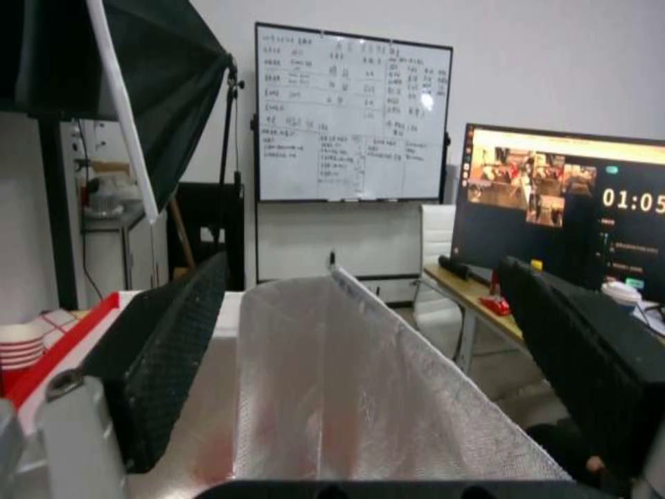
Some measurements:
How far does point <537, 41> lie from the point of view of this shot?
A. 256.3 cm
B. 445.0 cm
A.
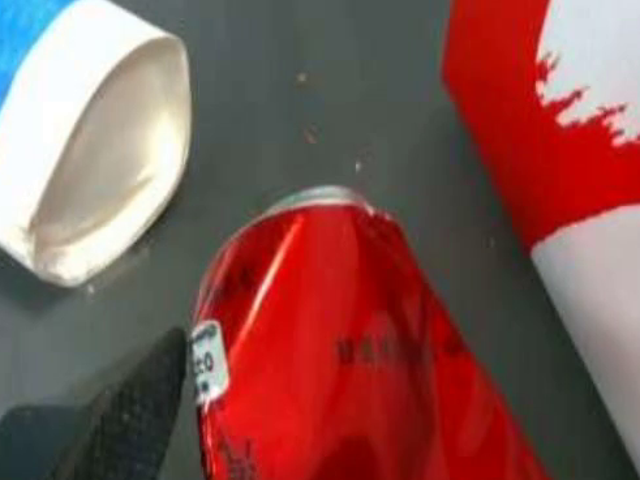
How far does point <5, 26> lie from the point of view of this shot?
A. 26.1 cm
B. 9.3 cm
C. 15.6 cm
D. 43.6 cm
C.
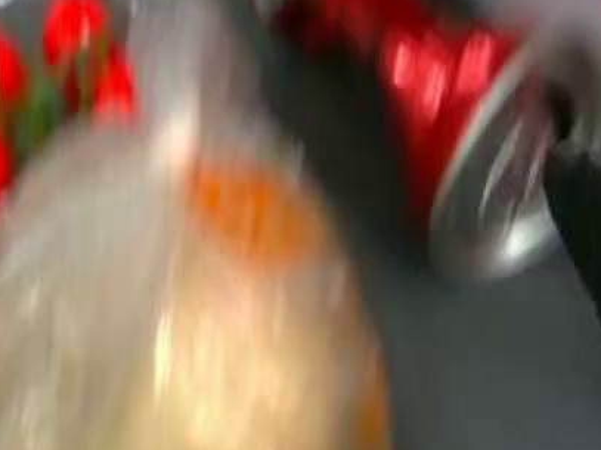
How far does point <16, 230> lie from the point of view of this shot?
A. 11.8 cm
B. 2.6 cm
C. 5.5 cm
A.
